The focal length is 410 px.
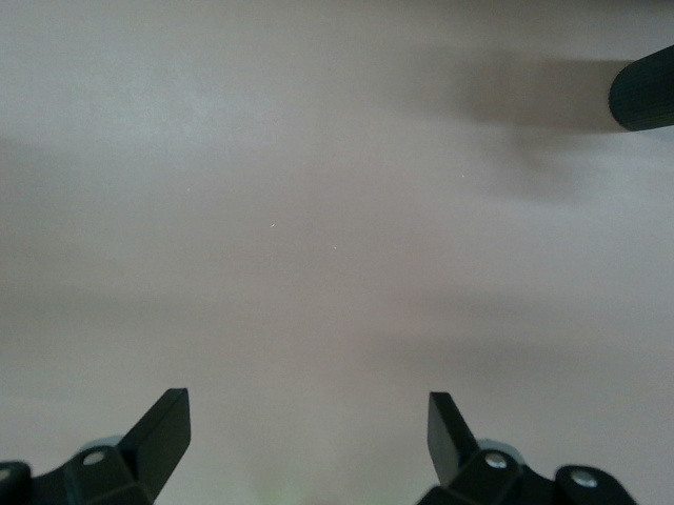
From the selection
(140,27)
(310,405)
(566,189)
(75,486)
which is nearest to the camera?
(75,486)

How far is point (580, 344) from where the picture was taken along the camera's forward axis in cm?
63.3

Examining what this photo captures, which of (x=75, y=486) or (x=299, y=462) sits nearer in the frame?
(x=75, y=486)

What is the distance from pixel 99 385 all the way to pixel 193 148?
402 millimetres

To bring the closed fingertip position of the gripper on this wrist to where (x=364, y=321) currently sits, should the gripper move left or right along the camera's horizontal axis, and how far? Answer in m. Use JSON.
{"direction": "right", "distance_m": 0.049}

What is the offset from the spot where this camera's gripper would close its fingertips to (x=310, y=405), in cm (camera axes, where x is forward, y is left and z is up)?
(48.5, 3.6, -18.2)

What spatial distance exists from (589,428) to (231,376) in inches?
23.08

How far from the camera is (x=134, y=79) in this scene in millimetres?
556

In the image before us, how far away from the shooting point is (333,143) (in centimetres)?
57.5

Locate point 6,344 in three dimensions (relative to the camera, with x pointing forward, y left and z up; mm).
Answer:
(623, 514, -140)

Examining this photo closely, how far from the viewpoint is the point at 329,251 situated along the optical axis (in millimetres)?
603

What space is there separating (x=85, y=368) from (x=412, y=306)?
0.518 meters

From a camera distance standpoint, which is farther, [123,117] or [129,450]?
[123,117]

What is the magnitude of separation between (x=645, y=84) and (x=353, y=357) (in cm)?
52.3

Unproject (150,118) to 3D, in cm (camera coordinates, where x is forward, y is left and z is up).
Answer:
(56.6, 26.5, 19.0)

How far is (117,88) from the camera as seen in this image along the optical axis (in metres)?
0.558

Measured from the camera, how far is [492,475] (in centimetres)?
9.9

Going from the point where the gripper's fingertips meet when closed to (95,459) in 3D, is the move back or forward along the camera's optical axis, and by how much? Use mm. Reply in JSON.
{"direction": "back", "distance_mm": 60}

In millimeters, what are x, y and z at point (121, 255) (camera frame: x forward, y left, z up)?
(601, 323, -1)

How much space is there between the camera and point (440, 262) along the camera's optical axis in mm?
608

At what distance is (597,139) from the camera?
22.75 inches

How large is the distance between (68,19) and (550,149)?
2.250ft

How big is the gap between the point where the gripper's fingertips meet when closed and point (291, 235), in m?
0.447

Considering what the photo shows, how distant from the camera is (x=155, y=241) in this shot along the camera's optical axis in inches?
23.53

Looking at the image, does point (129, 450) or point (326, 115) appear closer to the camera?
point (129, 450)

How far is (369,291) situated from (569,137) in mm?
363

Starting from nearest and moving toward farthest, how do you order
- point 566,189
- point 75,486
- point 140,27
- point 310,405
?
point 75,486
point 140,27
point 566,189
point 310,405
